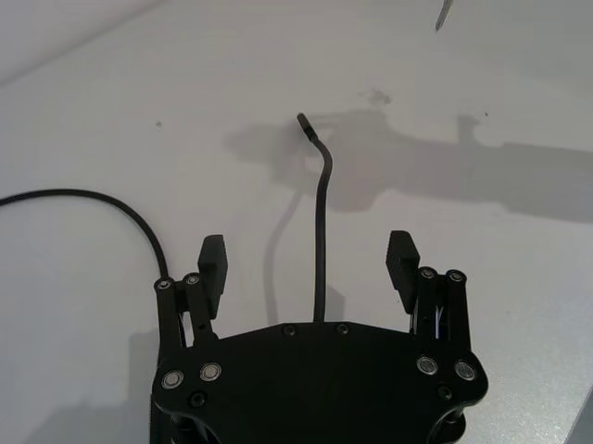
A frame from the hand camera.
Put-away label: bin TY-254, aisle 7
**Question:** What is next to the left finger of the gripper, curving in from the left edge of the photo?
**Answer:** a thin black cable

**Question:** Pick the nearer of the spot located at (304, 122) and pixel (284, 262).
**Answer:** Pixel (284, 262)

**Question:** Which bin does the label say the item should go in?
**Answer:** bin TY-254

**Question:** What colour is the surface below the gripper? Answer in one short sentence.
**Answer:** The surface is white or pale grey.

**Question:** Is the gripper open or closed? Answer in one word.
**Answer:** Open

